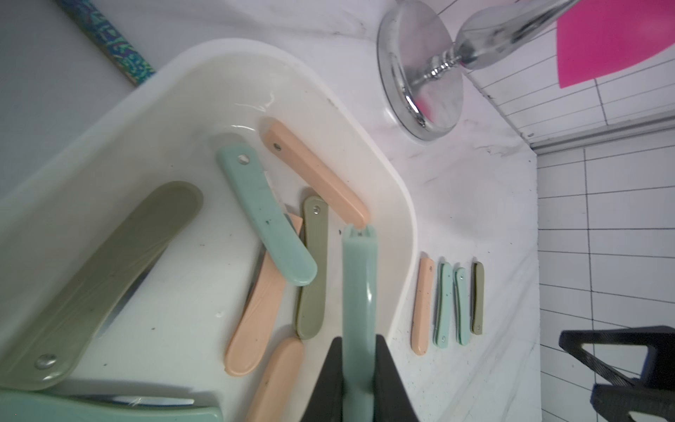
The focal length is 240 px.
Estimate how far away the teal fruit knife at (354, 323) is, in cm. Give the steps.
Physical size ≈ 1.0 cm
Edges: (342, 323), (375, 323)
Apparent size = 375 - 342 = 33 px
Depth = focal length · physical size / apparent size = 240 · 1.0 / 33 = 7.3 cm
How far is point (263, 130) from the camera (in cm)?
15.4
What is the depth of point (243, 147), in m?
0.15
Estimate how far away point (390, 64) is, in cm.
24.8
